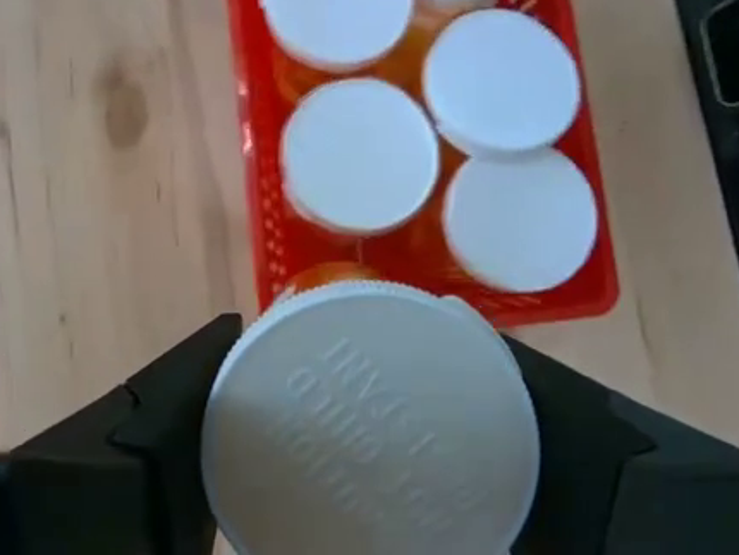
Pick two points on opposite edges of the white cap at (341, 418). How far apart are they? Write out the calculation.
Physical span: about 4.4 cm
Opposite edges: (205, 418), (535, 418)
Span in pixels = 535 - 205 = 330 px
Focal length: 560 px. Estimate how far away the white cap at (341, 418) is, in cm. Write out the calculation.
Distance from the camera = focal length * physical span / span in pixels = 560 * 4.4 / 330 = 7.5 cm
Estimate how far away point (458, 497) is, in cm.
7.5
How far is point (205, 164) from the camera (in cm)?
22.6
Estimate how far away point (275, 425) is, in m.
0.075
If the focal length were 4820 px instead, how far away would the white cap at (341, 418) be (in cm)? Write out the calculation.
Distance from the camera = focal length * physical span / span in pixels = 4820 * 4.4 / 330 = 64.3 cm
